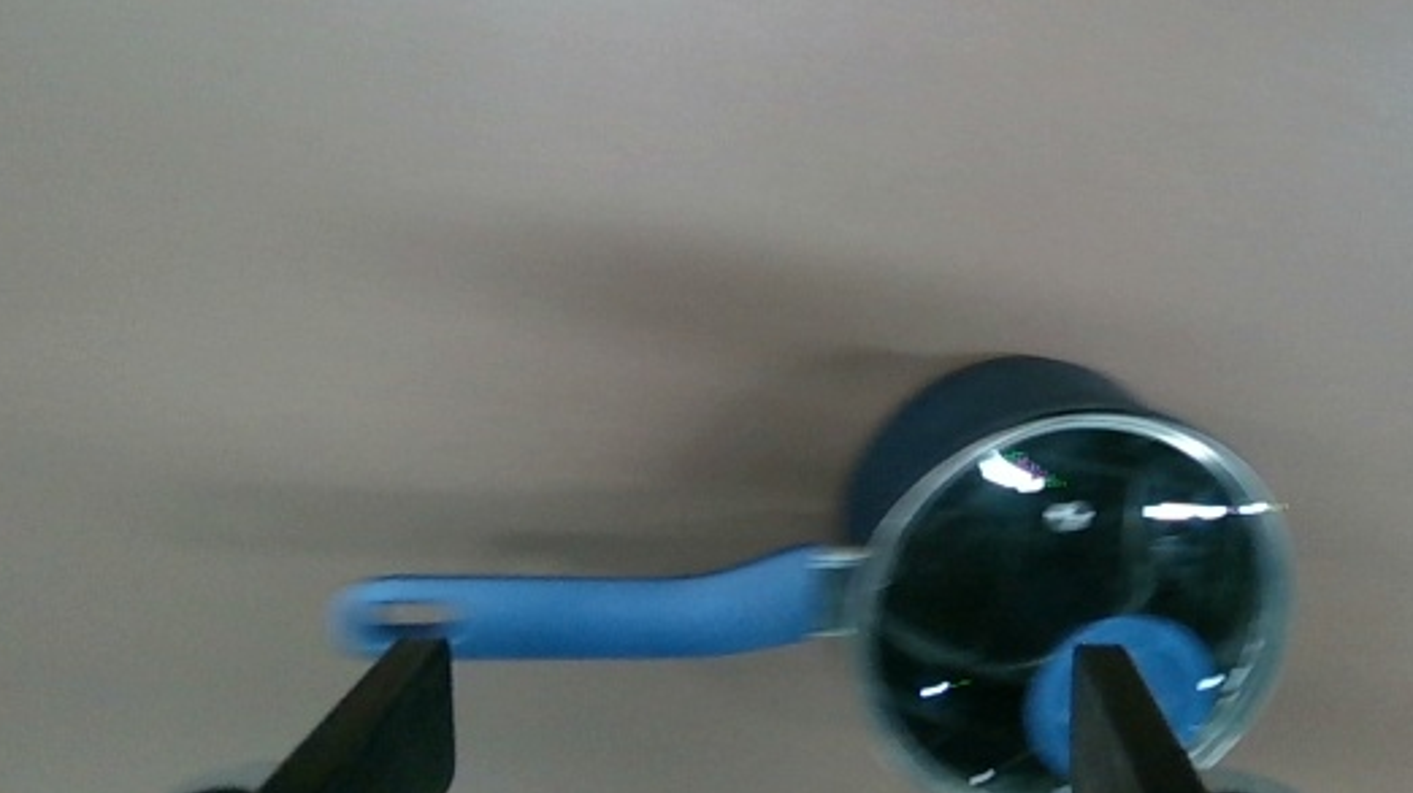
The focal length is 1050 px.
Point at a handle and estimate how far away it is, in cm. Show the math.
Pixel: (583, 613)
Edges: (332, 632), (845, 596)
Size in pixels = √((845 - 332)² + (632 - 596)²) = 514 px
Actual size ≈ 17.7 cm
Depth = focal length · actual size / size in pixels = 1050 · 17.7 / 514 = 36.2 cm
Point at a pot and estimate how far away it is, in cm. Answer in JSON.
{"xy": [965, 415], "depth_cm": 41.0}
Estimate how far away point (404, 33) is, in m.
0.405
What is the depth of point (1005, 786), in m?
0.395
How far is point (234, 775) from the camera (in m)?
0.448
